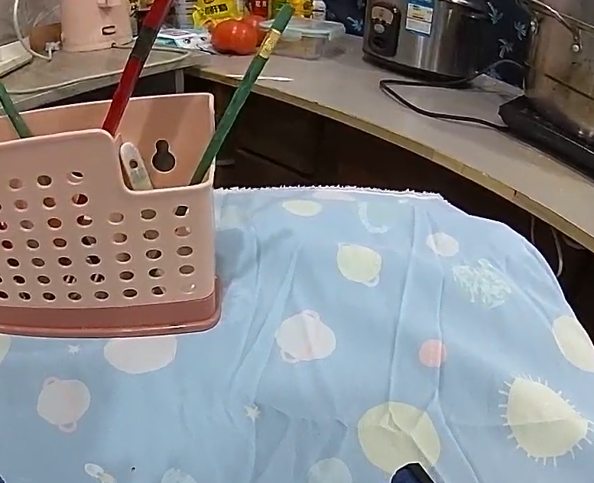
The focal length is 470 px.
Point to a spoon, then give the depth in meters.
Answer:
(137,165), 0.298 meters

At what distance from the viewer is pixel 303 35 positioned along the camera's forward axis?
887 mm

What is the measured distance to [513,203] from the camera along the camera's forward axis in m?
0.532

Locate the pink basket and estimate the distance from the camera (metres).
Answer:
(75, 226), 0.256 metres

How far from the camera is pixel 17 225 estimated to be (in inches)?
9.88

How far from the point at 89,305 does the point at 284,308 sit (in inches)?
5.33

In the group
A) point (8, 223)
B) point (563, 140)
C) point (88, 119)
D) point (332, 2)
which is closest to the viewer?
point (8, 223)

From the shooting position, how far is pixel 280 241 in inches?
14.83

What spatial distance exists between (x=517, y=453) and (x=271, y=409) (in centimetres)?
15.8

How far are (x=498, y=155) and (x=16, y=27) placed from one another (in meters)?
0.844

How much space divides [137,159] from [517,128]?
0.607 m

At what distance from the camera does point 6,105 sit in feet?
0.871

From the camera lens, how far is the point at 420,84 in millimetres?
864

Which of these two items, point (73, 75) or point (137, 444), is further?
point (73, 75)

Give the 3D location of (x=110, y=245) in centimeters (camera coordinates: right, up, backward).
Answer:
(-11.0, 0.0, -26.8)

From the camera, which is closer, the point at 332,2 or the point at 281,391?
the point at 281,391

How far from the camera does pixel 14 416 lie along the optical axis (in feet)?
0.773

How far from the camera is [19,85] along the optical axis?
65.7 centimetres

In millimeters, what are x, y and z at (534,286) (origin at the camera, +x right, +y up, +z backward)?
(201, -27, -363)

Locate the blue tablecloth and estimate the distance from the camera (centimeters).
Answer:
[274,441], 24.6 centimeters
